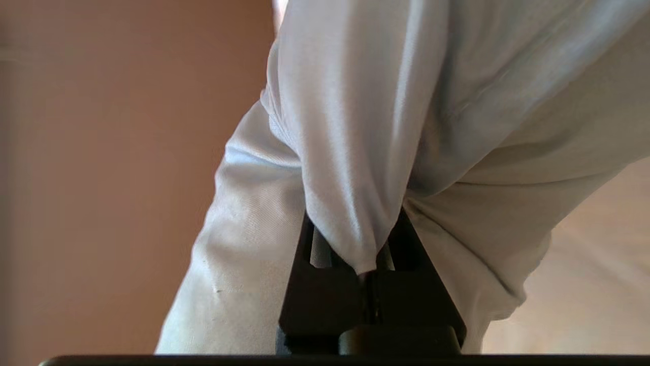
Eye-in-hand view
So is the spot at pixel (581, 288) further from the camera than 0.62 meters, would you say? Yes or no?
no
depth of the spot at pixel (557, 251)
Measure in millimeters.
about 316 millimeters
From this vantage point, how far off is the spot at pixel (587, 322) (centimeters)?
about 29.6 centimeters
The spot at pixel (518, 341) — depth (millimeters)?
about 340 millimeters
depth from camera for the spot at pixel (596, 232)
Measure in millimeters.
about 294 millimeters
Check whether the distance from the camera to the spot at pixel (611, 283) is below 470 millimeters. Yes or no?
yes
